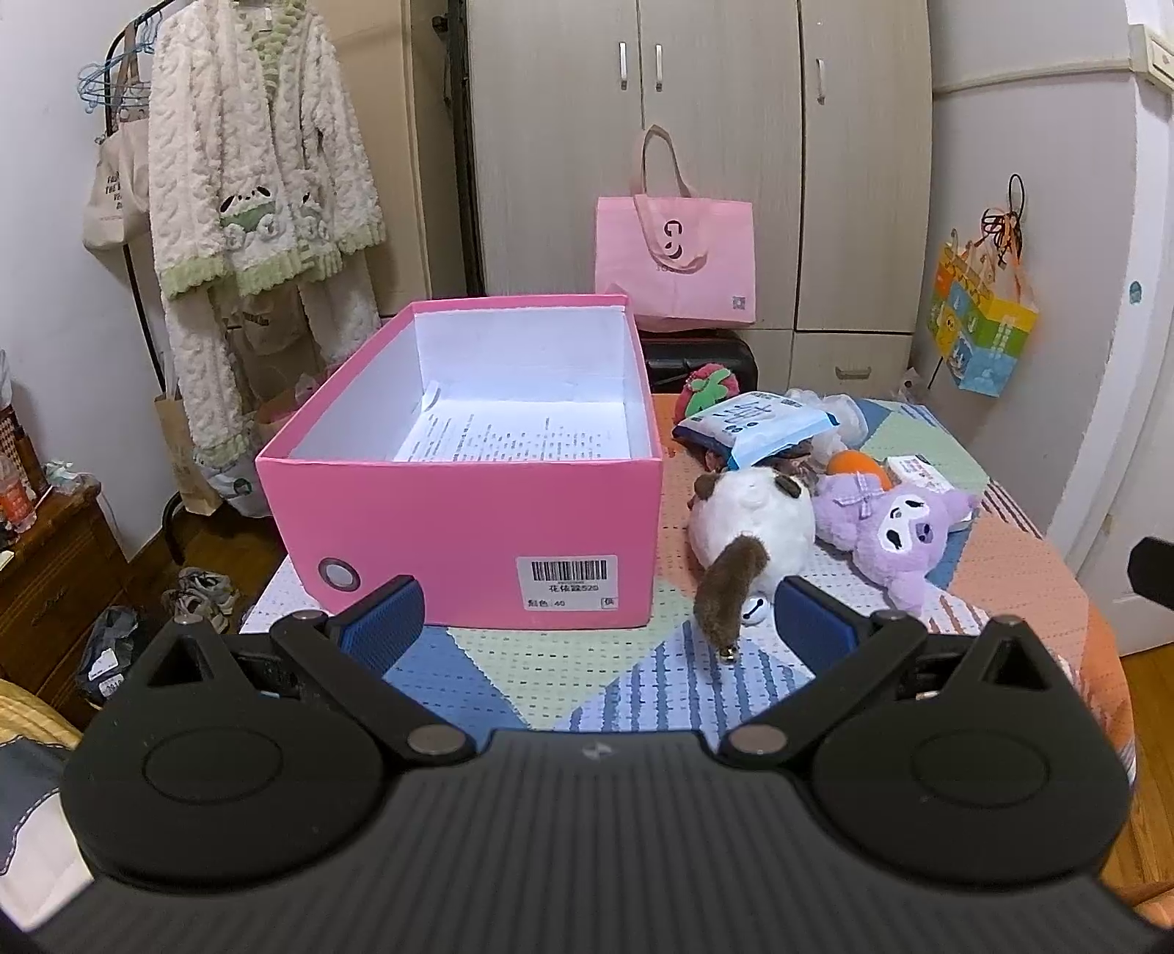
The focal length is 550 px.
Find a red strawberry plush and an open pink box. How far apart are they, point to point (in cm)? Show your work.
Red strawberry plush: at (705, 386), depth ≈ 46.7 cm
Open pink box: at (470, 529), depth ≈ 25.1 cm
Offset in the image plane ≈ 18.1 cm
Depth offset = 46.7 − 25.1 = 21.6 cm
Distance = √(offset in the image plane² + depth offset²) = √(18.1² + 21.6²) = 28.2 cm
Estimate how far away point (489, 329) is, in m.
0.491
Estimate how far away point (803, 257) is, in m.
1.113
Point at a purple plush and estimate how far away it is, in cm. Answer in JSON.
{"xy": [892, 529], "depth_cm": 30.1}
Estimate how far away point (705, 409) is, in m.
0.461
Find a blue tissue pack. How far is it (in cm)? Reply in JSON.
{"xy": [756, 426], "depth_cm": 36.2}
